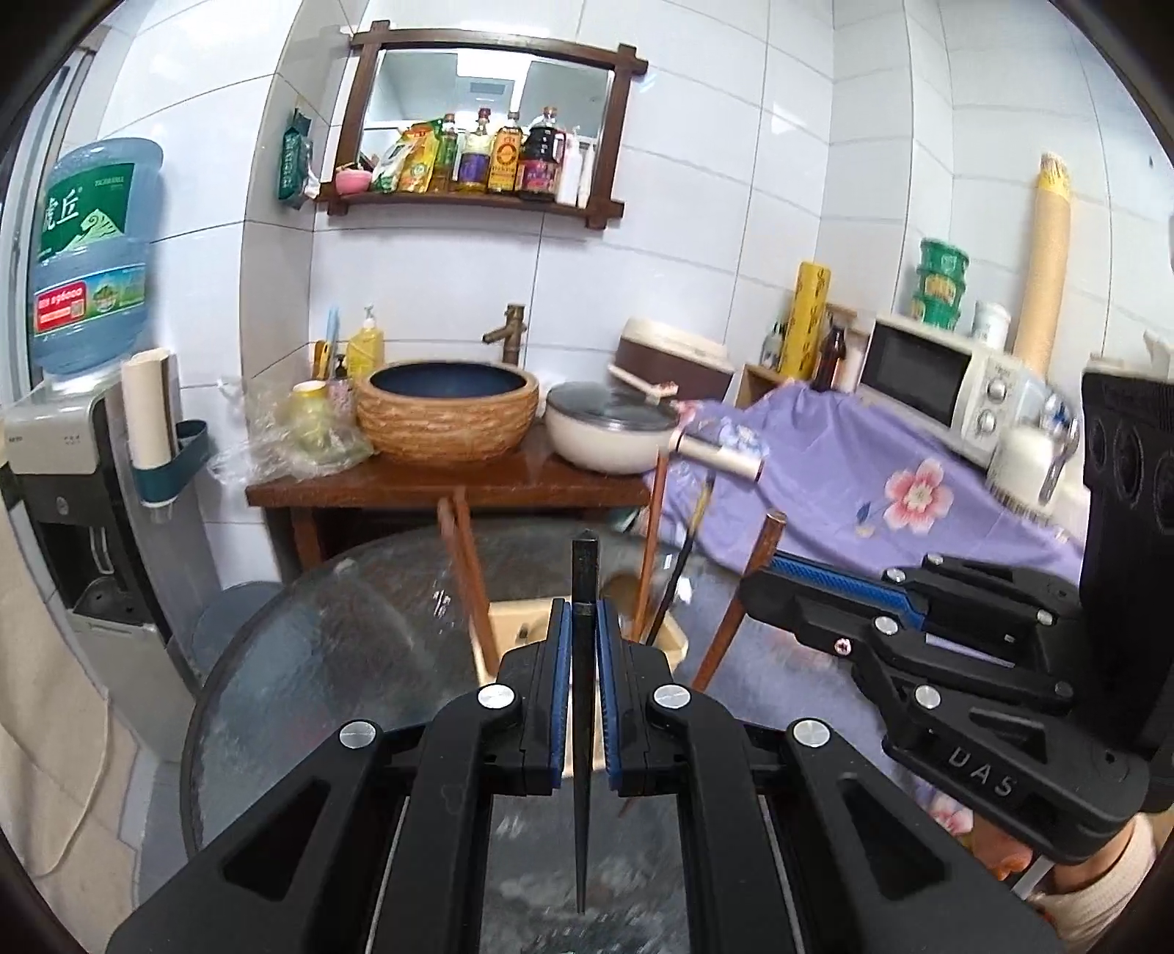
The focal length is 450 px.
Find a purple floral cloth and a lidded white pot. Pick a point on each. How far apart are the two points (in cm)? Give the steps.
Purple floral cloth: pixel (843, 470), depth: about 92.3 cm
Lidded white pot: pixel (613, 434), depth: about 83.3 cm
Difference in the image plane: about 54.9 cm
Depth difference = 92.3 - 83.3 = 9.0 cm
Total distance = sqrt(difference in the image plane^2 + depth difference^2) = sqrt(54.9^2 + 9.0^2) = 55.6 cm
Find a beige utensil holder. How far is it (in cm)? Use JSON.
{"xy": [513, 630], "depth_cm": 32.3}
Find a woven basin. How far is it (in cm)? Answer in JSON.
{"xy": [447, 414], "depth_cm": 74.7}
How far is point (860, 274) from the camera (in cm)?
104.1
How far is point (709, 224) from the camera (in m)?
1.10
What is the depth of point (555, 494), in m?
0.84
